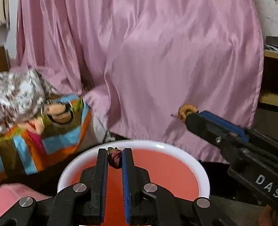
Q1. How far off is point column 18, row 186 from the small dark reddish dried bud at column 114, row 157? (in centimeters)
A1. 32.0 centimetres

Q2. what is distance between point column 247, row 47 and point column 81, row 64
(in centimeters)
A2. 105.3 centimetres

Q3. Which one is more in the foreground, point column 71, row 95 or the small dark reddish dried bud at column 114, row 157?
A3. the small dark reddish dried bud at column 114, row 157

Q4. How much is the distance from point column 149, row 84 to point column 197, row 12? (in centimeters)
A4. 29.4 centimetres

